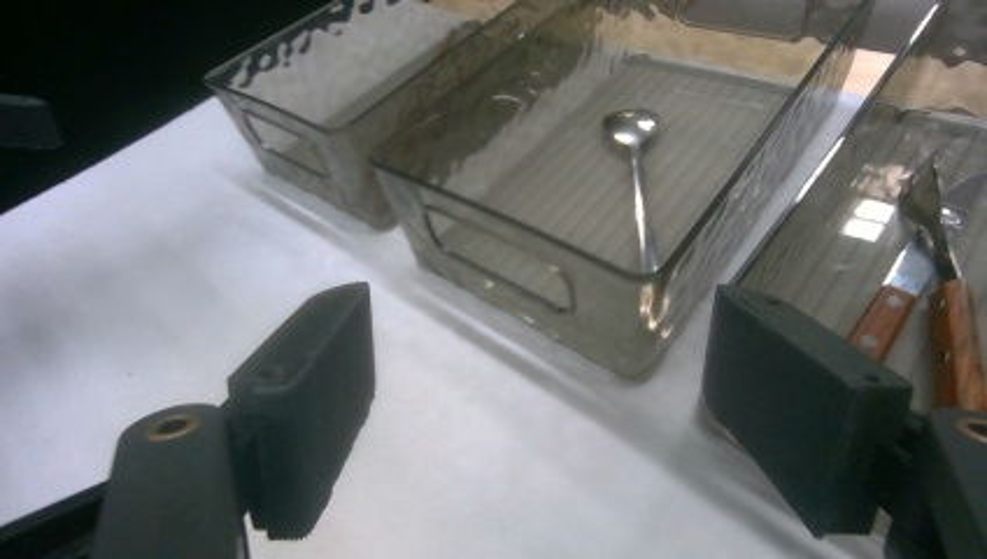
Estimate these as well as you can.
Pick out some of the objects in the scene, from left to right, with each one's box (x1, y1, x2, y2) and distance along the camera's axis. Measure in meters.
1. clear gray plastic bin: [205, 0, 549, 231], 0.408 m
2. clear gray plastic bin: [372, 0, 871, 377], 0.325 m
3. silver metal spoon: [603, 109, 659, 273], 0.338 m
4. clear gray plastic bin: [736, 2, 987, 412], 0.250 m
5. wooden handle knife: [847, 284, 917, 361], 0.221 m

